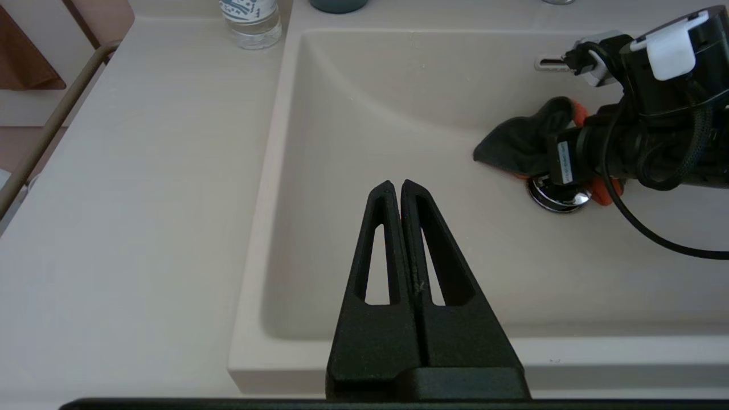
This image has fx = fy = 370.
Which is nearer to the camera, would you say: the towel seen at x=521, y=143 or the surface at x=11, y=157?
the towel seen at x=521, y=143

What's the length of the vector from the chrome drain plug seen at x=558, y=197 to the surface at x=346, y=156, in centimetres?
24.7 centimetres

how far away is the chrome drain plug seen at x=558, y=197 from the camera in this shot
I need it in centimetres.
42.2 centimetres

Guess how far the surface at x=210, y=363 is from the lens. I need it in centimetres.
28.6 centimetres

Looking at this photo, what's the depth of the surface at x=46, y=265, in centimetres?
32.9 centimetres

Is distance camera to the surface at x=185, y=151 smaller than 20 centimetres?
no

